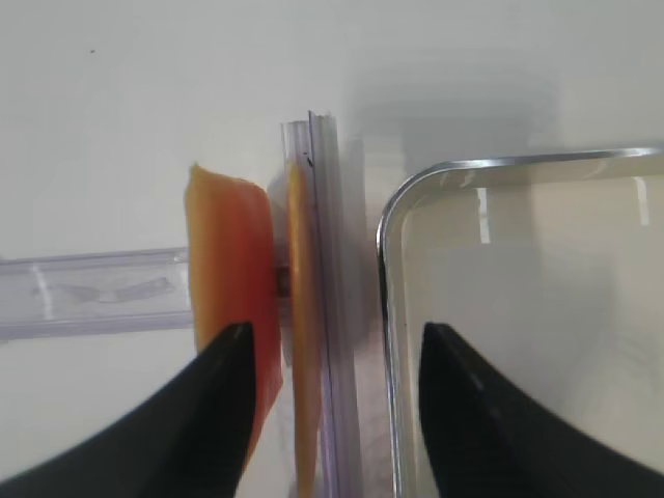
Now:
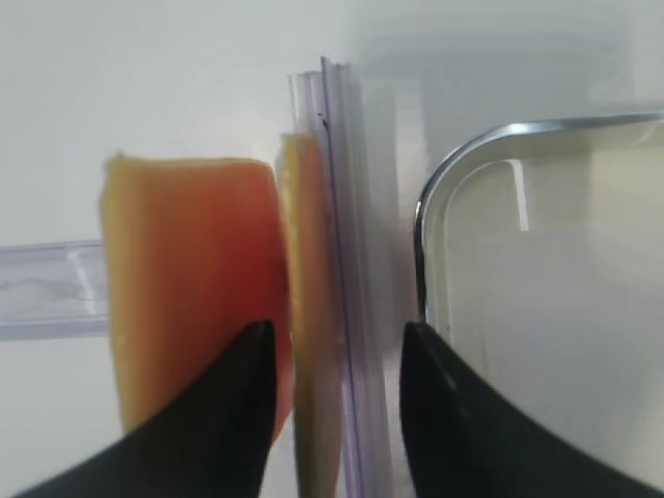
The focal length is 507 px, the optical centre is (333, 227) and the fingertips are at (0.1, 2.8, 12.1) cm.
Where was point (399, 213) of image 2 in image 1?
[367, 230]
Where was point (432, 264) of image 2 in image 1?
[391, 271]
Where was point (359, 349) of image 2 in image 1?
[335, 342]
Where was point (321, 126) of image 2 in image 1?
[306, 162]
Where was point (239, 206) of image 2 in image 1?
[251, 221]
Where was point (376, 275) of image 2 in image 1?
[347, 280]
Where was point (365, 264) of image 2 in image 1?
[339, 271]
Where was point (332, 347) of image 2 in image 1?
[315, 341]
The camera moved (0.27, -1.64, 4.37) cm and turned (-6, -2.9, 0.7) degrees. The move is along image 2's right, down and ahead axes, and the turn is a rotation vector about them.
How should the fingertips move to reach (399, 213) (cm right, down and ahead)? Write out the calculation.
Same point in image 1: (367, 230)
Lens distortion: small
Corrected for the turn = (367, 230) rotated by (6, 2.9, -0.7) degrees = (393, 176)
Disparity in y = 176 - 213 = -37 px
Pixels from centre = 176 - 227 = -51 px
Depth = (focal length * move down - pixels from centre * move ahead) / disparity = (507 * (-1.64) - (-51) * 4.37) / (-37) = (-831.48 - (-222.87)) / (-37) = -608.61 / (-37) = 16.4 cm
Right of the camera = (x - centre x) * depth / focal length = (399 - 333) * 16.4 / 507 = 2.1 cm
Down from the camera = (y - centre y) * depth / focal length = (213 - 227) * 16.4 / 507 = -0.5 cm
Offset = (right, down, depth) - fingertips = (2.1, -0.5, 16.4) - (0.1, 2.8, 12.1) = (2.0, -3.3, 4.3) cm
Would closing now pinch that exact spot? no
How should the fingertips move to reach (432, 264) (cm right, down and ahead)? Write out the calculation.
Same point in image 1: (391, 271)
Lens distortion: small
Corrected for the turn = (391, 271) rotated by (6, 2.9, -0.7) degrees = (417, 217)
Disparity in y = 217 - 264 = -47 px
Pixels from centre = 217 - 227 = -10 px
Depth = (focal length * move down - pixels from centre * move ahead) / disparity = (507 * (-1.64) - (-10) * 4.37) / (-47) = (-831.48 - (-43.7)) / (-47) = -787.78 / (-47) = 16.8 cm
Right of the camera = (x - centre x) * depth / focal length = (432 - 333) * 16.8 / 507 = 3.3 cm
Down from the camera = (y - centre y) * depth / focal length = (264 - 227) * 16.8 / 507 = 1.2 cm
Offset = (right, down, depth) - fingertips = (3.3, 1.2, 16.8) - (0.1, 2.8, 12.1) = (3.2, -1.6, 4.7) cm
Would closing now pinch that exact spot? no
